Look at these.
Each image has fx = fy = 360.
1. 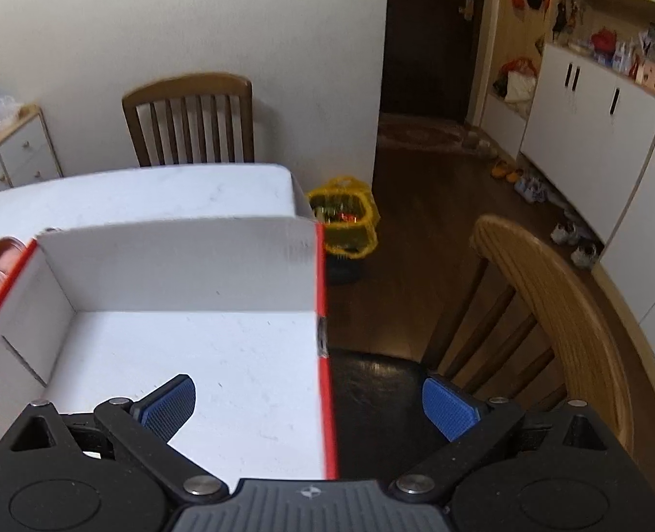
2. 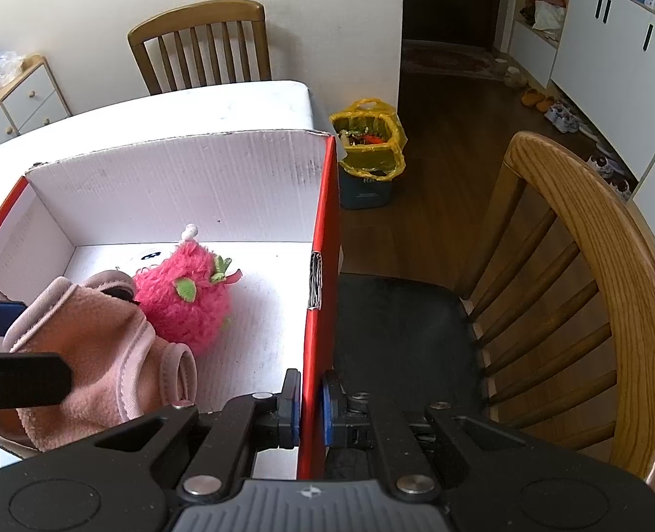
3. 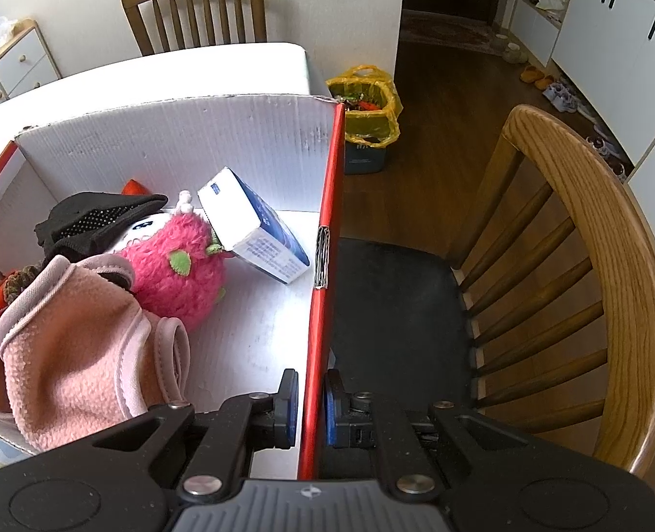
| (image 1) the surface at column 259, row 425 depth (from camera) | 10.2in. |
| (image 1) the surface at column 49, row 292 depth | 11.4in. |
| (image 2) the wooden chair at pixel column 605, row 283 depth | 11.7in. |
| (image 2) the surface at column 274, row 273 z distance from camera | 11.0in. |
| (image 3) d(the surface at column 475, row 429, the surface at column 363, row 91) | 51.2in. |
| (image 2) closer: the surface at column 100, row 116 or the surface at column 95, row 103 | The surface at column 100, row 116. |
